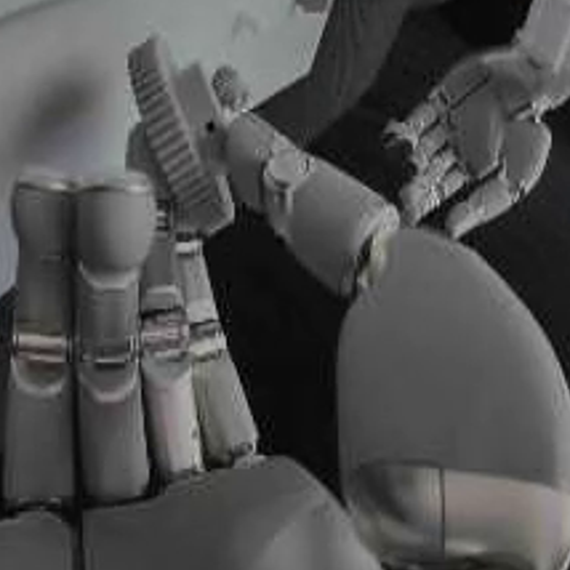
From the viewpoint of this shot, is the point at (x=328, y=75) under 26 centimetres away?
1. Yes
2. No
2.
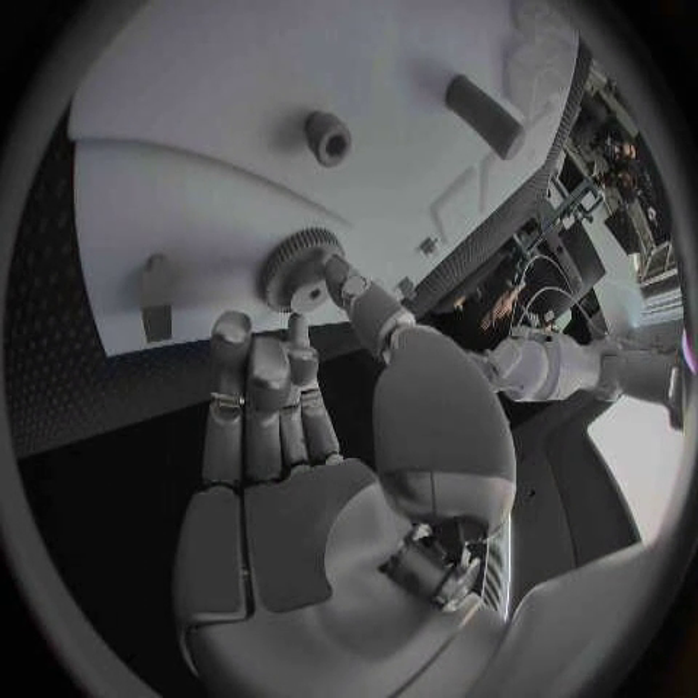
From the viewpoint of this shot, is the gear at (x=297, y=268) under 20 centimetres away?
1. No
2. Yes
2.
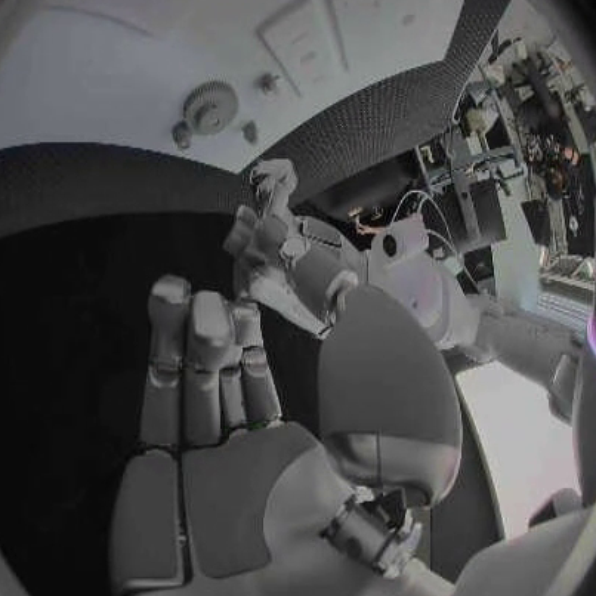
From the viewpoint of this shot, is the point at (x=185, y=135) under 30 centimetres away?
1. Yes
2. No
1.
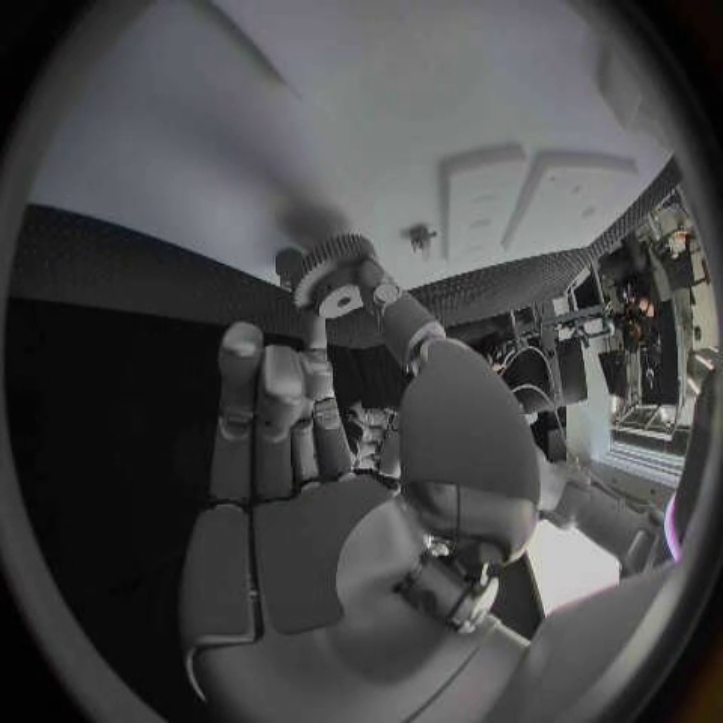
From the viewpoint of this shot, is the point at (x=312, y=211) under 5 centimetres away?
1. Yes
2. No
2.
